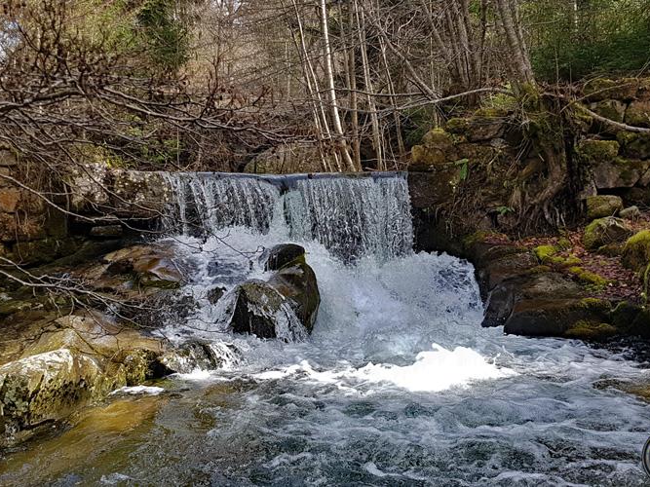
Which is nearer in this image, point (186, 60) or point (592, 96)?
point (592, 96)

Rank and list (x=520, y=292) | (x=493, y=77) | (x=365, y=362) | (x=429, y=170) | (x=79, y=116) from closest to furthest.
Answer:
(x=79, y=116) < (x=365, y=362) < (x=520, y=292) < (x=429, y=170) < (x=493, y=77)

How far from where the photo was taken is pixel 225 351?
6.34 meters

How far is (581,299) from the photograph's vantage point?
6.73m

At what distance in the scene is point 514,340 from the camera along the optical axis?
6707 mm

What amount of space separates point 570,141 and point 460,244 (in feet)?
9.03

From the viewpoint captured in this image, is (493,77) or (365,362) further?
(493,77)

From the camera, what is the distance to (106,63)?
2.72 meters

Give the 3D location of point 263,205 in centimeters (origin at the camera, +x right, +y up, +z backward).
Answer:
(-128, 80, -1043)

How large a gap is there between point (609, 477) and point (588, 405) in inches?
52.3

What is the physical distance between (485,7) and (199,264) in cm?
912

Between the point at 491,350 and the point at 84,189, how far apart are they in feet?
24.2

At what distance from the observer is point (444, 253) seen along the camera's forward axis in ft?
33.5

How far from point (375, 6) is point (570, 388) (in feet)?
39.4

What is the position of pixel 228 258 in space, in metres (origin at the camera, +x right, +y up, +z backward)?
(-1.74, -0.27, -8.99)

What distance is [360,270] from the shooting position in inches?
397

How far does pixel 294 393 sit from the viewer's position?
5176 mm

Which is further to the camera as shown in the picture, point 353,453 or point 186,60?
point 186,60

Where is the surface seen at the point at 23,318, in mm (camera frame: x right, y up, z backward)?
(-4069, -1020, -6750)

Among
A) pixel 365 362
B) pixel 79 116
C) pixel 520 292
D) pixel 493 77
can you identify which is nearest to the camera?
pixel 79 116

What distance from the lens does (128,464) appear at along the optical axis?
3.62m

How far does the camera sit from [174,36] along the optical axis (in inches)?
600

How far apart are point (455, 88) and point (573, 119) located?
3.43 metres
